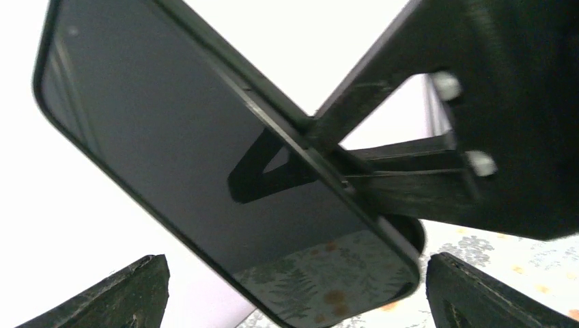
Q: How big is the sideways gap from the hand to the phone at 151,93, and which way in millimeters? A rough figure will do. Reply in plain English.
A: Should be 46 mm left.
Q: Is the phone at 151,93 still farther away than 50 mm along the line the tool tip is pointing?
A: No.
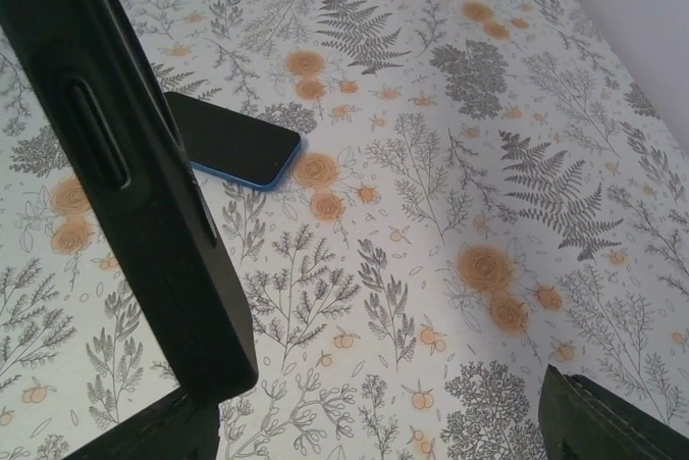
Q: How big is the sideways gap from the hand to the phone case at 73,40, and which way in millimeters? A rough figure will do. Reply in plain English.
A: Should be 48 mm left.
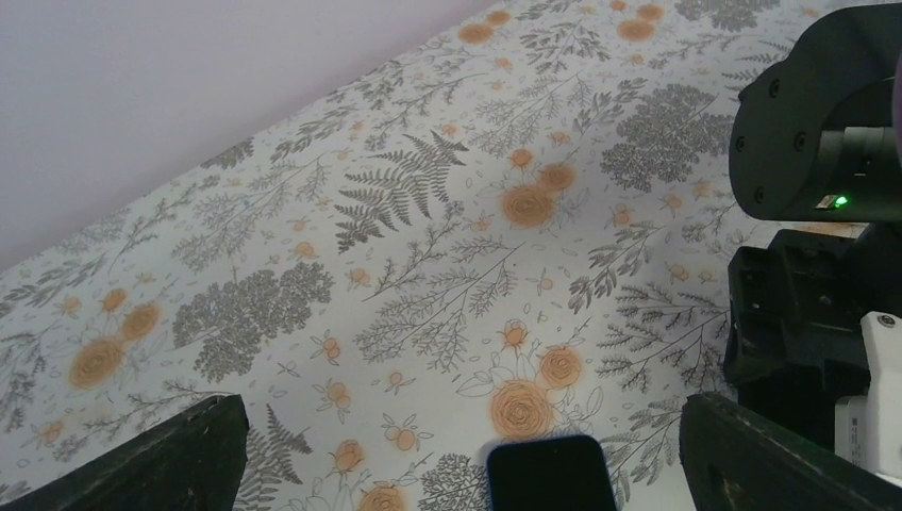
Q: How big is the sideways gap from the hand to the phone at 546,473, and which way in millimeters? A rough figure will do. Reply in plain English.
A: Should be 52 mm right.
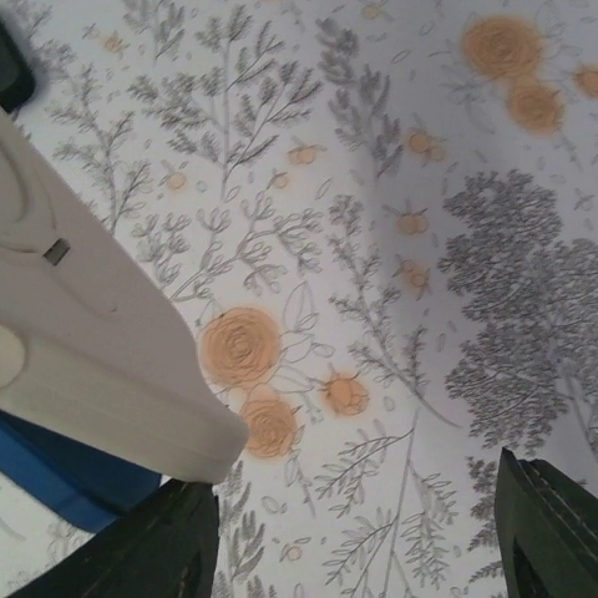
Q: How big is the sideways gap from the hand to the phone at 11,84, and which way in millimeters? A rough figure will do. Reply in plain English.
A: Should be 193 mm left.
